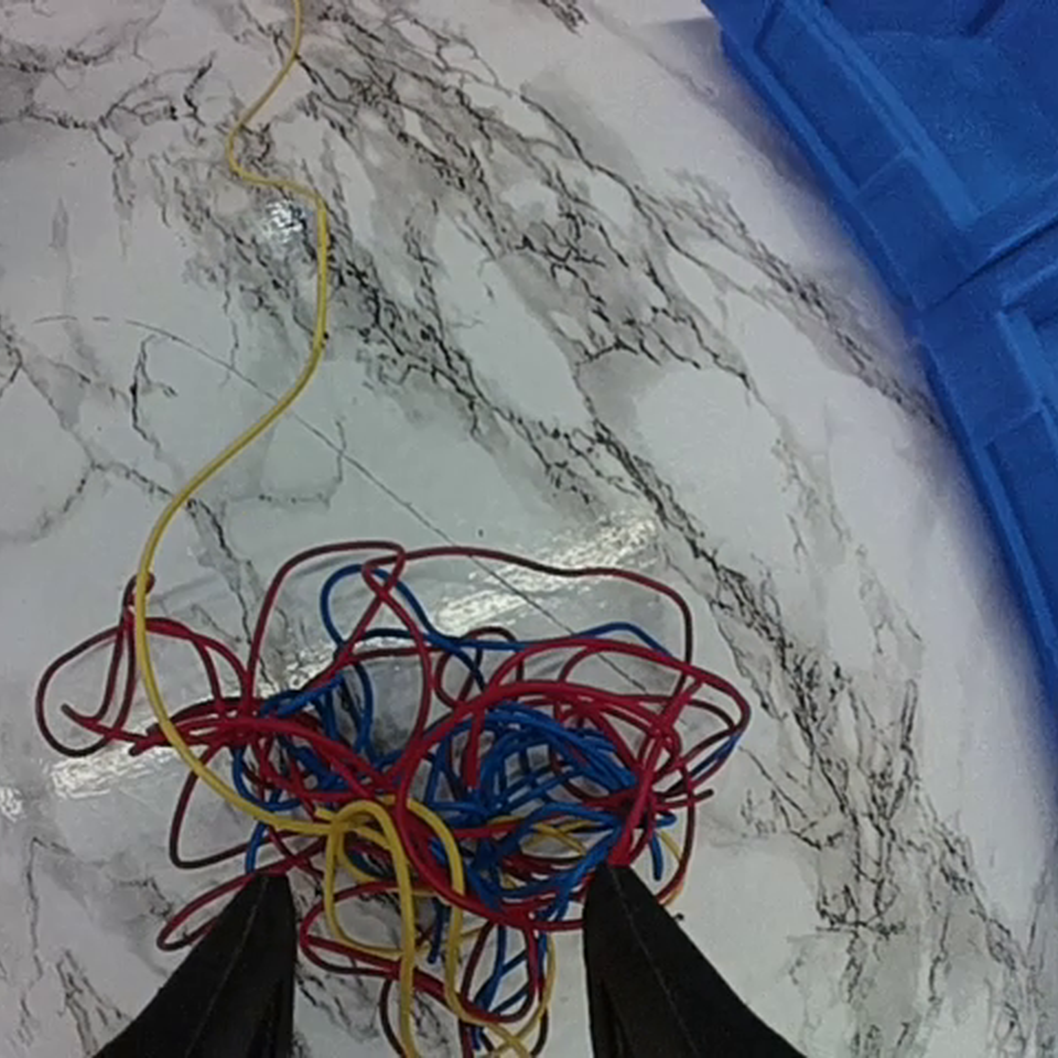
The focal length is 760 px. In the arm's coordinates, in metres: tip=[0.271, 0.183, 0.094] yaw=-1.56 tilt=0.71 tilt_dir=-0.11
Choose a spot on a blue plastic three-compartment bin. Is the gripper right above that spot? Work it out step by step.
Blue plastic three-compartment bin: pixel (979, 133)
Where the gripper would land: (405, 821)
Error right in the picture: about 0.259 m
Error up in the picture: about 0.257 m
Picture right, in the arm's axes = (cos(yaw), sin(yaw)) = (cos(-1.56), sin(-1.56)) = (0.011, -1.000)
Picture up, in the arm's axes = (-sin(yaw), cos(yaw)) = (1.000, 0.011)
Move = error right * picture right + error up * picture up = 0.259 * (0.011, -1.000) + 0.257 * (1.000, 0.011) = (0.260, -0.256) m
Target = tip + move = (0.271, 0.183) + (0.260, -0.256) = (0.531, -0.073) m
Length of the move = sqrt(0.260^2 + (-0.256)^2) = 0.365 m
Lined up (within 0.02 m)? 0.365 >= 0.02, so no
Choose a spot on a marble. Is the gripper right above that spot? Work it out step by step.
Marble: pixel (618, 347)
Where the gripper would land: (405, 821)
Error right in the picture: about 0.061 m
Error up in the picture: about 0.126 m
Picture right, in the arm's axes = (cos(yaw), sin(yaw)) = (cos(-1.56), sin(-1.56)) = (0.011, -1.000)
Picture up, in the arm's axes = (-sin(yaw), cos(yaw)) = (1.000, 0.011)
Move = error right * picture right + error up * picture up = 0.061 * (0.011, -1.000) + 0.126 * (1.000, 0.011) = (0.127, -0.060) m
Target = tip + move = (0.271, 0.183) + (0.127, -0.060) = (0.398, 0.123) m
Length of the move = sqrt(0.127^2 + (-0.060)^2) = 0.140 m
Lined up (within 0.02 m)? 0.140 >= 0.02, so no
